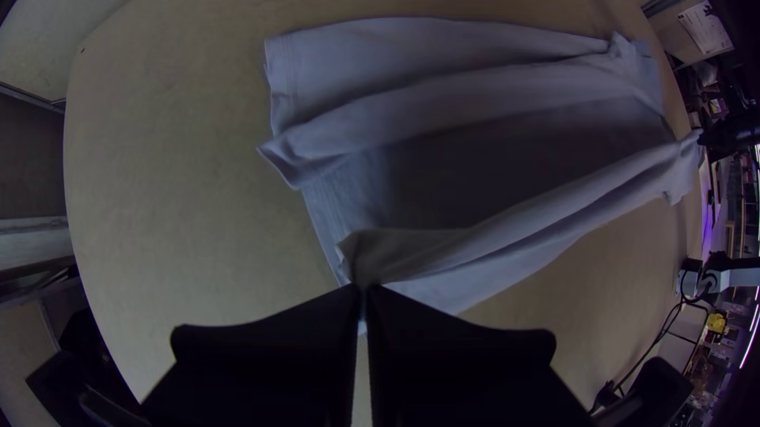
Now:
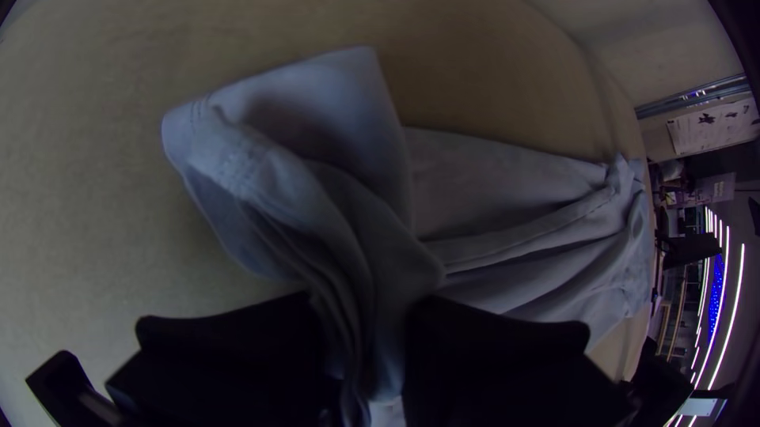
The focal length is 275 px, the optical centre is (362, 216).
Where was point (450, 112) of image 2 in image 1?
[478, 16]
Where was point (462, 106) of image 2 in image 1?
[485, 12]
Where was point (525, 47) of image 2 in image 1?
out of view
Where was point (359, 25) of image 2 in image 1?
out of view
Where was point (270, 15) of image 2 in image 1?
out of view
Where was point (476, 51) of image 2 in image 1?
out of view
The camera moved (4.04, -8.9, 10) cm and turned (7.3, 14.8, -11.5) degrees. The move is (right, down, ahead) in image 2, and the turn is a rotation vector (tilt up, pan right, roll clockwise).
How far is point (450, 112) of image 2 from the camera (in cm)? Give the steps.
Match in image 1: (478, 16)
Lens distortion: too large to triangulate
Depth by eye ≈ 15.4 cm
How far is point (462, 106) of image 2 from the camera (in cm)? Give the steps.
Match in image 1: (485, 12)
Lens distortion: too large to triangulate
Depth by eye ≈ 15.9 cm
